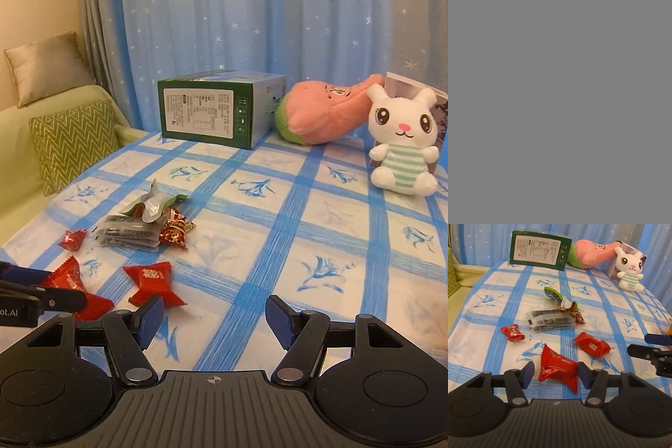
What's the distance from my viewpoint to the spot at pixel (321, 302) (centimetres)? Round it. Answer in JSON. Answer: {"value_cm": 22}
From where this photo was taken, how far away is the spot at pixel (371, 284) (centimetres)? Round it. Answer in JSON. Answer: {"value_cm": 23}
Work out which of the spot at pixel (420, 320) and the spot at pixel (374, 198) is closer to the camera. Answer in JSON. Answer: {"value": "spot at pixel (420, 320)"}
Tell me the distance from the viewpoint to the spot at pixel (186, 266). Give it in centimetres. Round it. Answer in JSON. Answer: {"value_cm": 25}
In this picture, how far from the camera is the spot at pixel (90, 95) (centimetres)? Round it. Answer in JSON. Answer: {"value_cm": 104}
